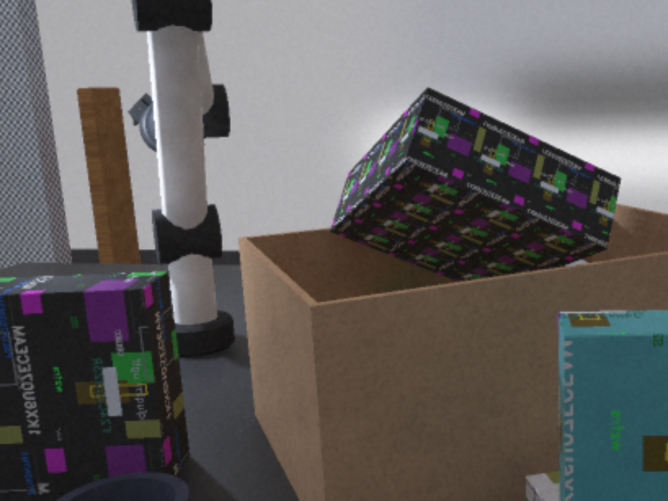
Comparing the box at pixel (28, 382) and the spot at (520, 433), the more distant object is the box at pixel (28, 382).
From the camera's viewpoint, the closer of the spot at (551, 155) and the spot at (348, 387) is the spot at (348, 387).
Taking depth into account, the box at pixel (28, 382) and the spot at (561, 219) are 41.4 centimeters apart.
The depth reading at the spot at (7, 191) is 204.2 centimeters.
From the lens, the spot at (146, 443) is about 62.4 centimeters away.
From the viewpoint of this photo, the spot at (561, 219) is 56.4 centimeters away.
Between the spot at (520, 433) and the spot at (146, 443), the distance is 28.5 centimeters.
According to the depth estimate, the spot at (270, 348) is 63.3 centimeters from the camera.
